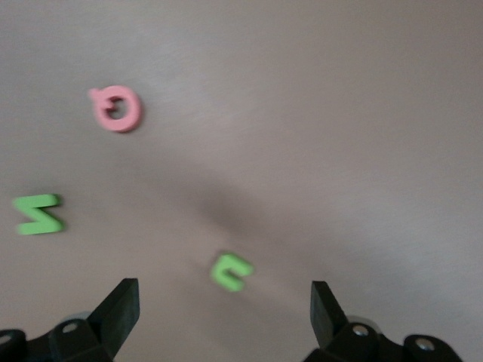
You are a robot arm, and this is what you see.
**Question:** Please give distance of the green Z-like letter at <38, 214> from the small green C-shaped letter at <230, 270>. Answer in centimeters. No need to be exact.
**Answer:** 15 cm

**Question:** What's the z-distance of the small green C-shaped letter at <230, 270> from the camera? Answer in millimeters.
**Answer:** 229 mm

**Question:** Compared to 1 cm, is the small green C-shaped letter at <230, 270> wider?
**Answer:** yes

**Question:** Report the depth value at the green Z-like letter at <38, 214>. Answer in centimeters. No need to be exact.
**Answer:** 22 cm

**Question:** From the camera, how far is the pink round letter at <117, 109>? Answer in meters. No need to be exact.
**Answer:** 0.22 m

